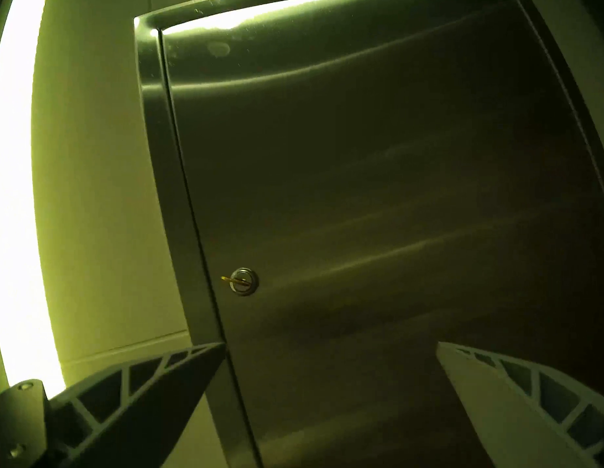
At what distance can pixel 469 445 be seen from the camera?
0.223m

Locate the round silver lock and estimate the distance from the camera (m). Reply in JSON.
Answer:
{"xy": [245, 282], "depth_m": 0.248}

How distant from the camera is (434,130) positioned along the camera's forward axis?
261mm

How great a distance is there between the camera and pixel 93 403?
0.069m

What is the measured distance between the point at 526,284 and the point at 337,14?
294 millimetres

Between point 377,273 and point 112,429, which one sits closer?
point 112,429

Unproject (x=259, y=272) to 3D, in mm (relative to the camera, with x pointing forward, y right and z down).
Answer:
(250, -33, 30)

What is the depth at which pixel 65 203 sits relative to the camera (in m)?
0.266

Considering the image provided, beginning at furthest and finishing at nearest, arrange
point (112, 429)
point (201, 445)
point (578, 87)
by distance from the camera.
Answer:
1. point (578, 87)
2. point (201, 445)
3. point (112, 429)

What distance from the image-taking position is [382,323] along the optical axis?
242 millimetres

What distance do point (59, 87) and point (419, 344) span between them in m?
0.408

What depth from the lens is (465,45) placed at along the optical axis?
0.897ft

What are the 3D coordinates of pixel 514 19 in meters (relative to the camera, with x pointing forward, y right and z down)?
(0.289, 0.221, -0.233)

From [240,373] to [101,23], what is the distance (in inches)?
14.43

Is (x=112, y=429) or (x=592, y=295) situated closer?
(x=112, y=429)

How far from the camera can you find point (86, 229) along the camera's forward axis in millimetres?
262

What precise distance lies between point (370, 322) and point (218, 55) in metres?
0.268

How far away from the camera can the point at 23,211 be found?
26.5 cm
